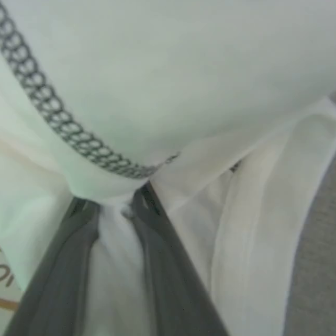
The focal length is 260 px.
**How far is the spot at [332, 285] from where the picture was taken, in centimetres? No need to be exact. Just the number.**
10

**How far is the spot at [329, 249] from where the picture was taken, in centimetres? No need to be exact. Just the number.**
10

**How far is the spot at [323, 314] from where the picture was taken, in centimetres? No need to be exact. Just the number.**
10

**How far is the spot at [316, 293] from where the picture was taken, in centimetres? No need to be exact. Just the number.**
10

